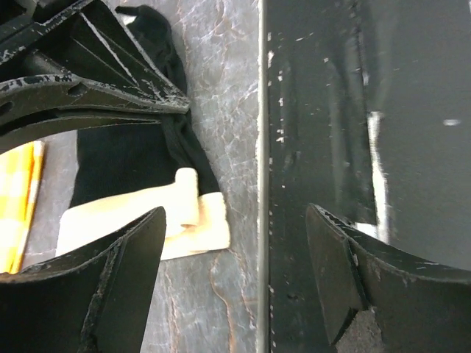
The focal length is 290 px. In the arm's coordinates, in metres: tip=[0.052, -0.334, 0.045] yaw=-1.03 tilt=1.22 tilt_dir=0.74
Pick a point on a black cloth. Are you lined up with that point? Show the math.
Black cloth: at (123, 158)
Where the gripper would land, going straight down: (260, 221)
Gap right in the image ≈ -0.107 m
Gap up in the image ≈ 0.054 m
Image right, in the arm's axes = (cos(yaw), sin(yaw)) = (cos(-1.03), sin(-1.03)) = (0.515, -0.857)
Image up, in the arm's axes = (-sin(yaw), cos(yaw)) = (0.857, 0.515)
Move = gap right × image right + gap up × image up = -0.107 × (0.515, -0.857) + 0.054 × (0.857, 0.515) = (-0.009, 0.120) m
Target = tip + move = (0.052, -0.334) + (-0.009, 0.120) = (0.043, -0.214) m
Length of the move = √((-0.009)² + 0.120²) = 0.120 m
Lined up (within 0.02 m)? 0.120 ≥ 0.02, so no
